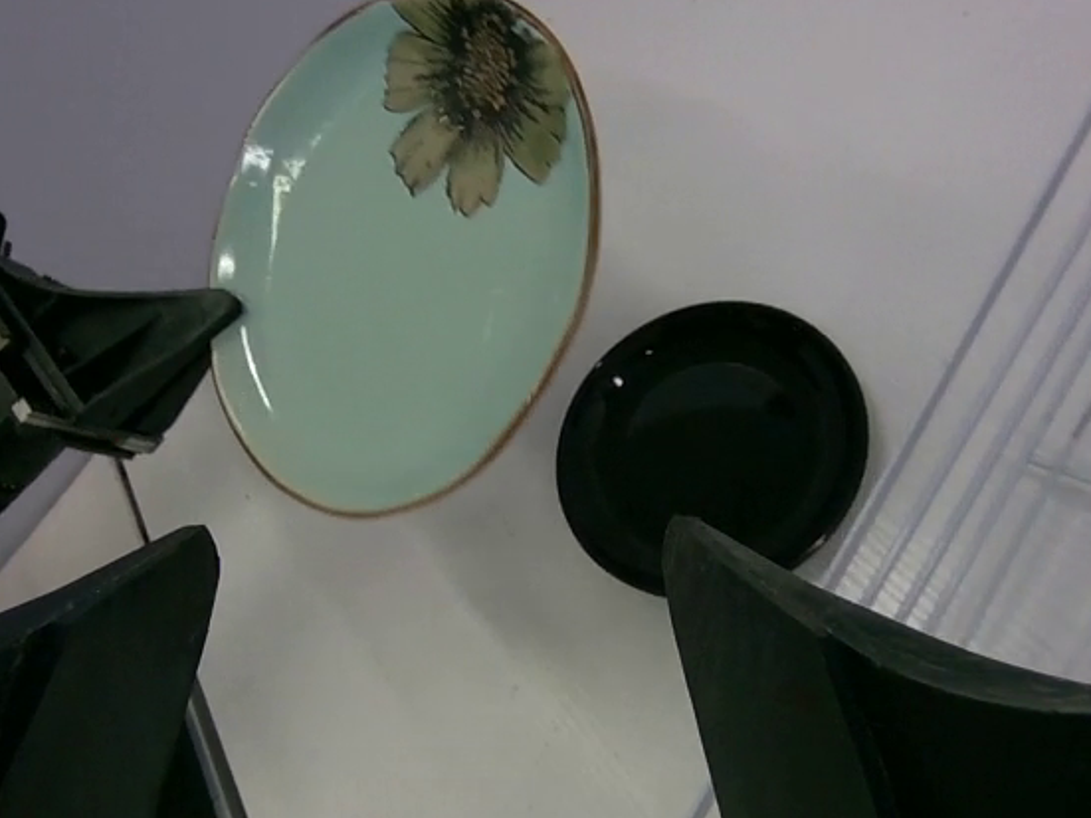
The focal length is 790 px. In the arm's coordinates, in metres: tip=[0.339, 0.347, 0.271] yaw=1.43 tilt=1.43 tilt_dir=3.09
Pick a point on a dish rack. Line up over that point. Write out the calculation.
Dish rack: at (971, 543)
Going straight down, the gripper lands at: (774, 721)
Offset right in the image ~ 0.089 m
Offset up in the image ~ 0.056 m
Image right, in the arm's axes = (cos(yaw), sin(yaw)) = (cos(1.43), sin(1.43)) = (0.140, 0.990)
Image up, in the arm's axes = (-sin(yaw), cos(yaw)) = (-0.990, 0.140)
Move = offset right * image right + offset up * image up = 0.089 * (0.140, 0.990) + 0.056 * (-0.990, 0.140) = (-0.043, 0.096) m
New position = tip + move = (0.339, 0.347) + (-0.043, 0.096) = (0.296, 0.443) m
Distance to move = sqrt((-0.043)**2 + 0.096**2) = 0.105 m
Already lined up (within 0.02 m)? 0.105 >= 0.02, so no
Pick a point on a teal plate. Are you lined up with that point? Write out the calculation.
Teal plate: at (408, 230)
Going straight down, the gripper lands at: (774, 721)
Offset right in the image ~ -0.045 m
Offset up in the image ~ 0.140 m
Image right, in the arm's axes = (cos(yaw), sin(yaw)) = (cos(1.43), sin(1.43)) = (0.140, 0.990)
Image up, in the arm's axes = (-sin(yaw), cos(yaw)) = (-0.990, 0.140)
Move = offset right * image right + offset up * image up = -0.045 * (0.140, 0.990) + 0.140 * (-0.990, 0.140) = (-0.145, -0.025) m
New position = tip + move = (0.339, 0.347) + (-0.145, -0.025) = (0.194, 0.322) m
Distance to move = sqrt((-0.145)**2 + (-0.025)**2) = 0.147 m
Lined up (within 0.02 m)? 0.147 >= 0.02, so no
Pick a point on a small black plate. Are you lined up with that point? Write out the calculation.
Small black plate: at (725, 418)
Going straight down, the gripper lands at: (774, 721)
Offset right in the image ~ 0.008 m, after correcting for the viewing angle (in raw pixels, the point is left of the landing spot)
Offset up in the image ~ 0.138 m
Image right, in the arm's axes = (cos(yaw), sin(yaw)) = (cos(1.43), sin(1.43)) = (0.140, 0.990)
Image up, in the arm's axes = (-sin(yaw), cos(yaw)) = (-0.990, 0.140)
Move = offset right * image right + offset up * image up = 0.008 * (0.140, 0.990) + 0.138 * (-0.990, 0.140) = (-0.136, 0.027) m
New position = tip + move = (0.339, 0.347) + (-0.136, 0.027) = (0.203, 0.374) m
Distance to move = sqrt((-0.136)**2 + 0.027**2) = 0.139 m
Lined up (within 0.02 m)? 0.139 >= 0.02, so no
